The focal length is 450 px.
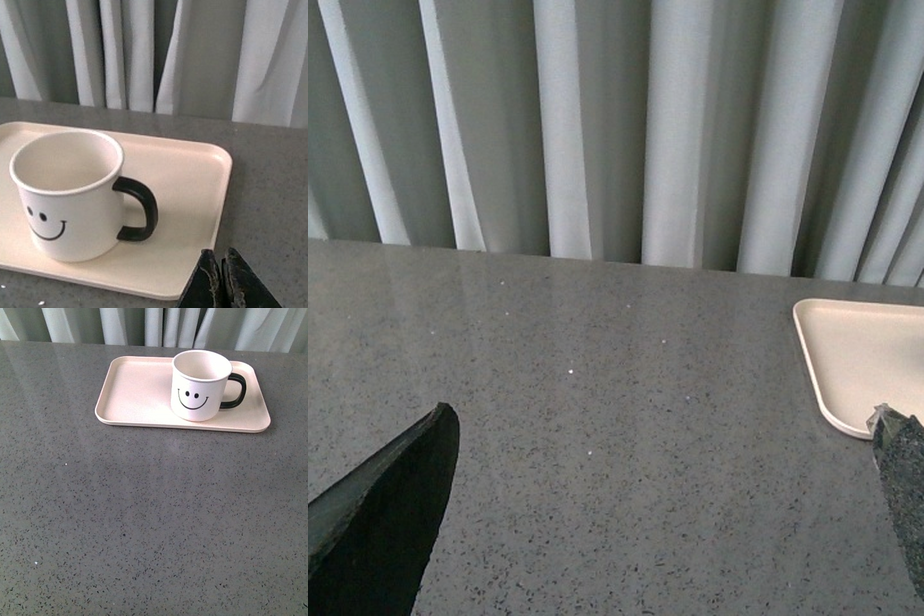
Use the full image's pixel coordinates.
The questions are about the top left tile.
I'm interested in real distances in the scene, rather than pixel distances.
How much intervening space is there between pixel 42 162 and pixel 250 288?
36.5 cm

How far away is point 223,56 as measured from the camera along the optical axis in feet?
1.889

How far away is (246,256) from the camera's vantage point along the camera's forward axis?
16.01 inches

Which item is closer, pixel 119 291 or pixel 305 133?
pixel 119 291

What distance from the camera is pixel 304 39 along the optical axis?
49.6 cm

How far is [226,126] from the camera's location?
60.1cm

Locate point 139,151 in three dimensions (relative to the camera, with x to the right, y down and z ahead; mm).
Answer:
(-17, -3, 553)

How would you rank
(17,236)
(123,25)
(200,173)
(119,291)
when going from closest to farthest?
(119,291), (17,236), (200,173), (123,25)

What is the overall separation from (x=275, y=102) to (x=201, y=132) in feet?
0.333

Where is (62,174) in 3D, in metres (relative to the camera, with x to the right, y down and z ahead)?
(-0.088, 0.020, 0.441)

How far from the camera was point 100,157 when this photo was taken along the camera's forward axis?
42.6 cm

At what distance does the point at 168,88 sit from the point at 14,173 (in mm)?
282

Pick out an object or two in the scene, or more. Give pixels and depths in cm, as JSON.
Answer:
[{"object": "mug", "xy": [71, 195], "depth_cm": 35.5}]

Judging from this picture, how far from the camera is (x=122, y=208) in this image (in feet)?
1.342

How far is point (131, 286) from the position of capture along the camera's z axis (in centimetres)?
36.9

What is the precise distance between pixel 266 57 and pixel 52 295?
1.140 ft

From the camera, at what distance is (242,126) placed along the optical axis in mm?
600

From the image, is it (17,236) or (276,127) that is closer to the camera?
(17,236)
